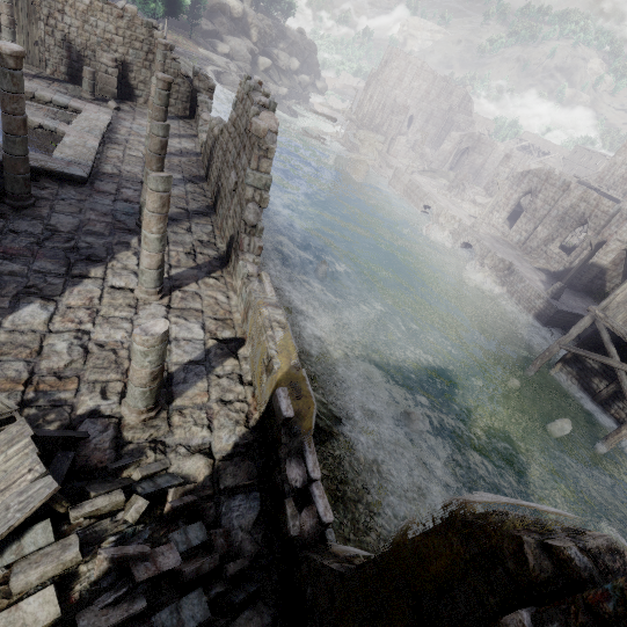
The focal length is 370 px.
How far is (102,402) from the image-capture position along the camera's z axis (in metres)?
6.99

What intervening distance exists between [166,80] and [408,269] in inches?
771

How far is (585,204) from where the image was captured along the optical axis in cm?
3094

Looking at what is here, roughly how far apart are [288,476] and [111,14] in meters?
26.3

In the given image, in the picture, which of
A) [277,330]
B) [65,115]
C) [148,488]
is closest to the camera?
[148,488]

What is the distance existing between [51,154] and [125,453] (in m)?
13.8

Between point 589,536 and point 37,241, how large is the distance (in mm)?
12180

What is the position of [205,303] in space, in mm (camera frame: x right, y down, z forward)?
(-3056, -295, 10328)

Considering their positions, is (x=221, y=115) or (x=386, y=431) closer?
(x=386, y=431)

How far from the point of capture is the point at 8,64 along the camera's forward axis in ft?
28.0

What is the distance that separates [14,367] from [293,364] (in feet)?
17.6

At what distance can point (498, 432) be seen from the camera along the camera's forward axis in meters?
16.3

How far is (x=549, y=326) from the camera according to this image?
26685 millimetres

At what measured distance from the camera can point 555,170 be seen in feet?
147

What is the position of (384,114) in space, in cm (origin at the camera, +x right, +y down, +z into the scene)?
(1132, -3236, 6061)

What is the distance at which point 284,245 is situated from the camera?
72.5ft

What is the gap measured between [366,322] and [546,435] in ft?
31.5

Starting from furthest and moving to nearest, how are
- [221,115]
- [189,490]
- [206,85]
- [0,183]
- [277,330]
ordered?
[221,115]
[206,85]
[0,183]
[277,330]
[189,490]

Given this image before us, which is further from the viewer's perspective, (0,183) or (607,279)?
(607,279)

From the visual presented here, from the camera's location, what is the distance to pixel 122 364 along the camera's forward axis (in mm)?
7803

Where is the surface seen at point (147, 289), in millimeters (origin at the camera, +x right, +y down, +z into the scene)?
(-4289, -628, 9396)

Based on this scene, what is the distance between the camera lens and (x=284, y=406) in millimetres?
6944

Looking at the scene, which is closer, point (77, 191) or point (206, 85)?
point (77, 191)
